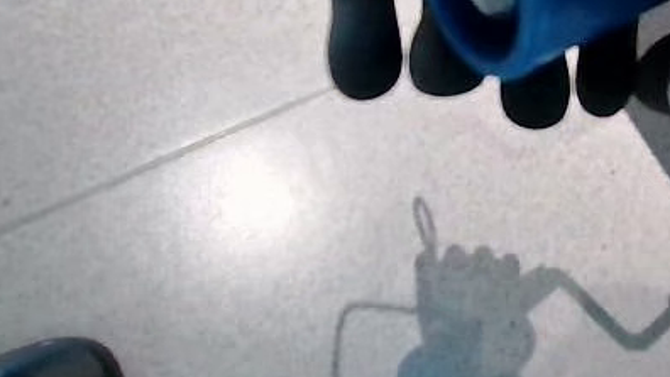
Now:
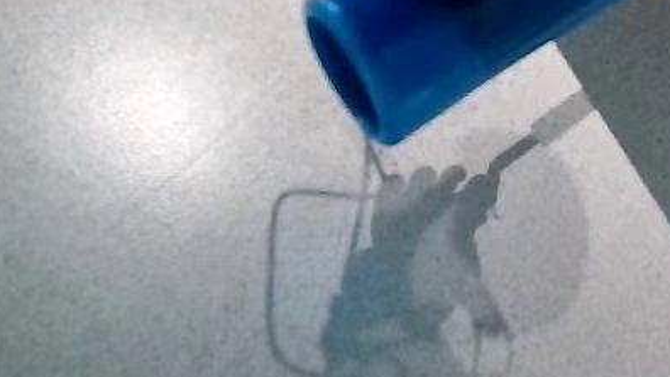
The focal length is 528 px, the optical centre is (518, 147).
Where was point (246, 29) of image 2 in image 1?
[392, 199]
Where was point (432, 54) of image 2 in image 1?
moved
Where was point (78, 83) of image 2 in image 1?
[242, 258]
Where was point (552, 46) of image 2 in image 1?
out of view
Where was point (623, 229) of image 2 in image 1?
out of view
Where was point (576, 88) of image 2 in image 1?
out of view
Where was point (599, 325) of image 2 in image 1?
out of view
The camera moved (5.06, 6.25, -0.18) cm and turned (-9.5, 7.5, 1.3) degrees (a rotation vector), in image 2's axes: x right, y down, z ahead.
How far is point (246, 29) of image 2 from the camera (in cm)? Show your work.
Match in image 1: (392, 199)
Lens distortion: small
Without the rotation = (392, 199) rotated by (9.5, -7.5, -1.3) degrees = (317, 115)
Disparity in y = 115 - 29 = 86 px
Pixels from centre = 115 - 147 = -32 px
Depth = (focal length × move down - pixels from centre × move ahead) / disparity = (528 × 6.25 - (-32) × (-0.18)) / 86 = (3300 - 5.76) / 86 = 3294.24 / 86 = 38.3 cm
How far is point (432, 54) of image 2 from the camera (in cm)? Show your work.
Match in image 1: it moved, so can't triangulate
Estimated depth ≈ 14.3 cm
